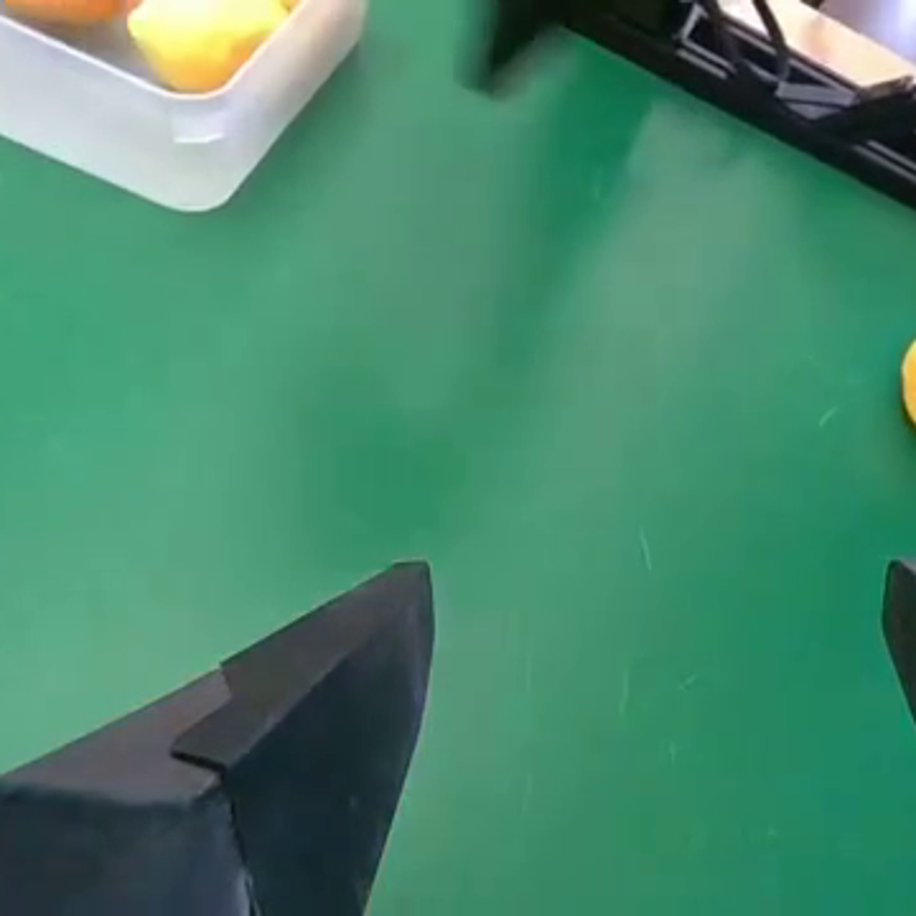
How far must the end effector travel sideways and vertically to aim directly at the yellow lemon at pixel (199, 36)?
6.9 inches to the left, 4.3 inches up
